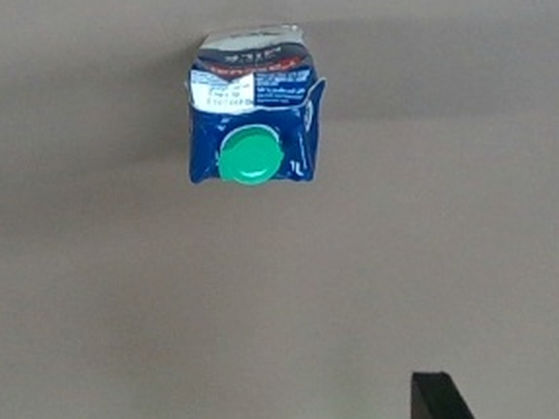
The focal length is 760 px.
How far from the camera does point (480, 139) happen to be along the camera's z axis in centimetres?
61.4

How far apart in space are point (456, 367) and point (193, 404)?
239 mm

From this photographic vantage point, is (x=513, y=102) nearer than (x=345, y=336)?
Yes

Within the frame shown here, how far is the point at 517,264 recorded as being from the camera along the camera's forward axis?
65.7cm

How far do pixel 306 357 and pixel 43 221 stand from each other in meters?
0.261

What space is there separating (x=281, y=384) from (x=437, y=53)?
326mm

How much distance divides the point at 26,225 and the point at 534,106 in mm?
434

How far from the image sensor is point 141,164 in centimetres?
62.5

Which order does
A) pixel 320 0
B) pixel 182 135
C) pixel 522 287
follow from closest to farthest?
1. pixel 320 0
2. pixel 182 135
3. pixel 522 287

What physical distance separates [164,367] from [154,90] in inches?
10.14

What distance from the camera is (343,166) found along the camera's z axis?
0.623 meters

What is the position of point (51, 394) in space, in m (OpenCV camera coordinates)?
(-0.212, 0.170, 0.714)

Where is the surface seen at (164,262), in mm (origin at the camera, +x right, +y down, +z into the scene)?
(-100, 44, 659)

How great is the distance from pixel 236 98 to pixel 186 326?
0.339m

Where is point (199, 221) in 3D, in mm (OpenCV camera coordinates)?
(-68, 9, 644)

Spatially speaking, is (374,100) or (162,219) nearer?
(374,100)

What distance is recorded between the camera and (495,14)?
574 millimetres

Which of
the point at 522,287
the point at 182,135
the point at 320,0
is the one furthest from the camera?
the point at 522,287

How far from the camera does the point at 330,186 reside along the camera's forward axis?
2.068 feet

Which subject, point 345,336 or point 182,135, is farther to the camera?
point 345,336

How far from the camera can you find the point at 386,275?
662 mm

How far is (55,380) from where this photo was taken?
0.708 metres

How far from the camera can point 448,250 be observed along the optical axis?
25.68 inches
